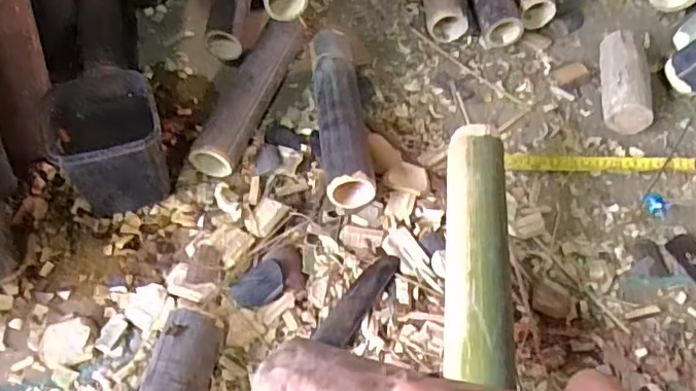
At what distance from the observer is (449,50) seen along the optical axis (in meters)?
0.880

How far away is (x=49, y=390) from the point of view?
58.1 centimetres

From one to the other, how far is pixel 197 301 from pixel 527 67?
0.567m

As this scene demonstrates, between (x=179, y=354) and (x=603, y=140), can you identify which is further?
(x=603, y=140)

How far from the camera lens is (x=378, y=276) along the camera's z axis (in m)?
0.658

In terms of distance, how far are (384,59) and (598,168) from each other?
325 millimetres

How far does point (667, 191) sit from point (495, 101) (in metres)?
0.248

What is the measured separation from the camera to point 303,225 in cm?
69.1

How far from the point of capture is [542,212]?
0.733 metres

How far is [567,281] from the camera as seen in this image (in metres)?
0.674

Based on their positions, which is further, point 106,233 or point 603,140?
point 603,140

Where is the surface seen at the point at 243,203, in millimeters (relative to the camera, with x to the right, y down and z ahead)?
(-123, 9, 709)

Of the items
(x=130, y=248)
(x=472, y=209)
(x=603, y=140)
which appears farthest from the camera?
(x=603, y=140)

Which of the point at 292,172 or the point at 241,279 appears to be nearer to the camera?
the point at 241,279

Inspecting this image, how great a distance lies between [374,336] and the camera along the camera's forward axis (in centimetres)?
62.2

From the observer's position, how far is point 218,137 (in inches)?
27.51

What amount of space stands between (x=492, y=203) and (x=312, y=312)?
0.720 feet

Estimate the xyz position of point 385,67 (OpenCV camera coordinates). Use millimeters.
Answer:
(53, -181, 849)

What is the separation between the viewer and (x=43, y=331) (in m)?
0.615

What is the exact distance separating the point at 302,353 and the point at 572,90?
2.254 feet

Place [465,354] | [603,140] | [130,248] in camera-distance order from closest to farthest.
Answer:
[465,354] < [130,248] < [603,140]

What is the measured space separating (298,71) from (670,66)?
0.516m

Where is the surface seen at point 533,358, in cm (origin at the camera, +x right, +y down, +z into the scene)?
(19.2, 16.8, 62.0)
